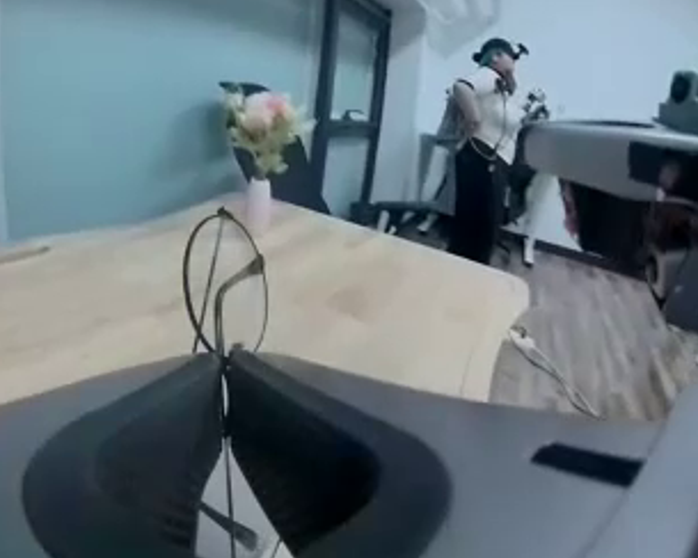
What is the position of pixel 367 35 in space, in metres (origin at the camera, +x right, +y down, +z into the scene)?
(0.225, -1.591, 2.005)

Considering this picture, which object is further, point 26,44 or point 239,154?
point 239,154

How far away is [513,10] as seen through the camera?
99.97 inches

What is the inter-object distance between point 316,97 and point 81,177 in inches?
52.15

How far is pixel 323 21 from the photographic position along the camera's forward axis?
1.489 m

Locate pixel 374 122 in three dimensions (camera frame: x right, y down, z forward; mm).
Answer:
(229, -1104, 2381)

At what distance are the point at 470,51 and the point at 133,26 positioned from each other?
10.025ft

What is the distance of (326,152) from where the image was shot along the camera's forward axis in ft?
5.874

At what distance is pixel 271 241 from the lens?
2.282 ft

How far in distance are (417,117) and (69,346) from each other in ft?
8.426

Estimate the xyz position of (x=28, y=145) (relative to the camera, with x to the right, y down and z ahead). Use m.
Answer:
(-0.800, -0.313, 0.573)

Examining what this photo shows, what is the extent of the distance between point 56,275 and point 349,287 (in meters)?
0.476

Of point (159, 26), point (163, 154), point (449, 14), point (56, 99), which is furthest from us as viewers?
point (449, 14)

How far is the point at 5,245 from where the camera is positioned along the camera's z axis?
0.413 metres

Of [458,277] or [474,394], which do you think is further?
[458,277]

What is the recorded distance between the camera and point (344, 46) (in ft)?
5.874

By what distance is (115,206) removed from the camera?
906 millimetres

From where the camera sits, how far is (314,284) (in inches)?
22.93

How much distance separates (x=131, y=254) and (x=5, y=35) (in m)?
0.663

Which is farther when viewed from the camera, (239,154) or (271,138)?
(239,154)

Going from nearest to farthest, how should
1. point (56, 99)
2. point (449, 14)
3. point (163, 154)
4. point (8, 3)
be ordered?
point (8, 3) < point (56, 99) < point (163, 154) < point (449, 14)

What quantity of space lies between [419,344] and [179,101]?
1054 mm

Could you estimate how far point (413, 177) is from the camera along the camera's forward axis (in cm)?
267.8
